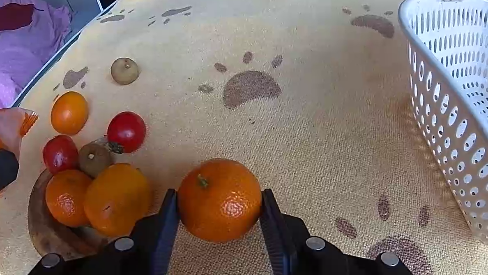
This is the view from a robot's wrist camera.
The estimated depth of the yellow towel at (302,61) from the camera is 19.0 centimetres.
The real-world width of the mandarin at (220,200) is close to 3.7 centimetres.
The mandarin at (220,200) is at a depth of 10.2 centimetres.
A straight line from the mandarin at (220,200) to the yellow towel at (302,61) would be 14.0 centimetres long.
